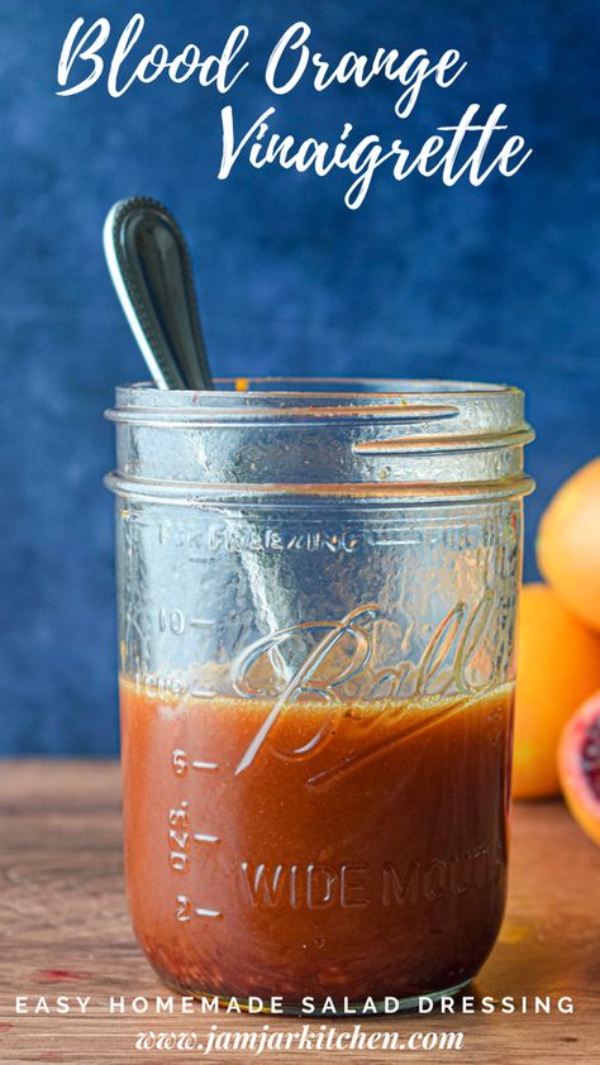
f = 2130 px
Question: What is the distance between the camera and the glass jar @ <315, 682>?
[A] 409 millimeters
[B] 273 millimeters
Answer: A

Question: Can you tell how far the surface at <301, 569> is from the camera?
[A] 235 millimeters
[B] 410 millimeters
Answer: B

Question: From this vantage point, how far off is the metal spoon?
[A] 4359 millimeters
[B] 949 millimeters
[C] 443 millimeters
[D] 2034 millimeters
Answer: C

